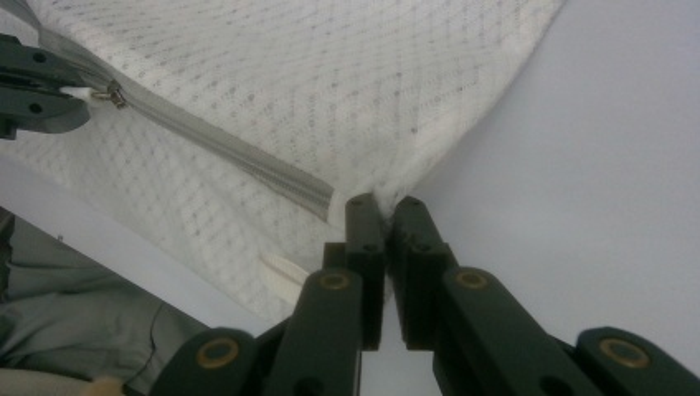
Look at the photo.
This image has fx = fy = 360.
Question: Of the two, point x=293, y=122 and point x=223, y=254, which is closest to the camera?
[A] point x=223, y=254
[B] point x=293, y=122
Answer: [B] point x=293, y=122

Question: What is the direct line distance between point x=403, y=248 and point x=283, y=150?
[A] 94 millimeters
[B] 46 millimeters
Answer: [B] 46 millimeters

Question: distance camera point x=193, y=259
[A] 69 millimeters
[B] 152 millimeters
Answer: [B] 152 millimeters

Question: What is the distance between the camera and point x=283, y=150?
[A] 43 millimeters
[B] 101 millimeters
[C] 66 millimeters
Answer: [B] 101 millimeters

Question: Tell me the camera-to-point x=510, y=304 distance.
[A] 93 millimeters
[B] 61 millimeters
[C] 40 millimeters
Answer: [B] 61 millimeters

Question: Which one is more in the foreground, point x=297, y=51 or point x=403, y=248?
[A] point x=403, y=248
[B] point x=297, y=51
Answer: [A] point x=403, y=248

